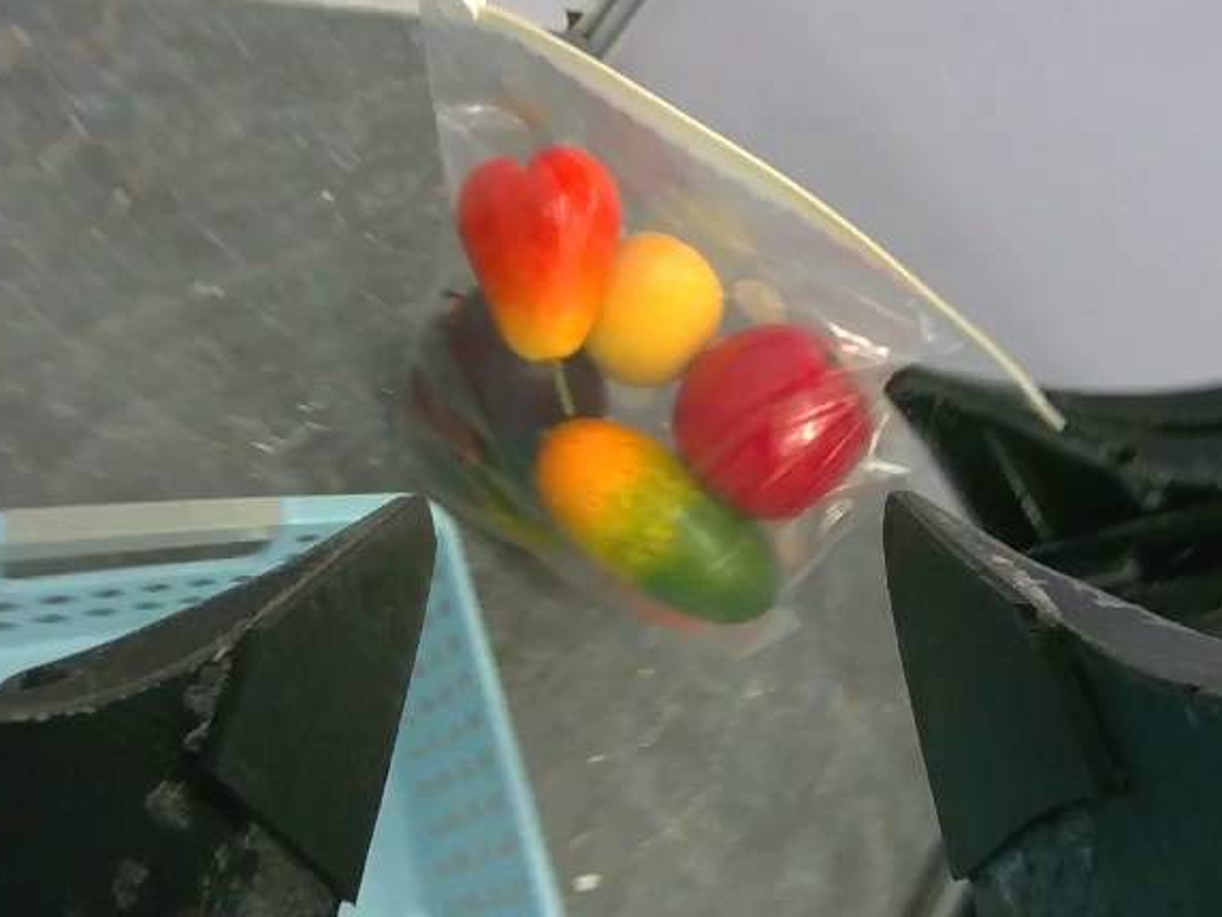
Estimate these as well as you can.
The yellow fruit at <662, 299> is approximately 0.05 m in width.
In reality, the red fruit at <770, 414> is 0.07 m wide.
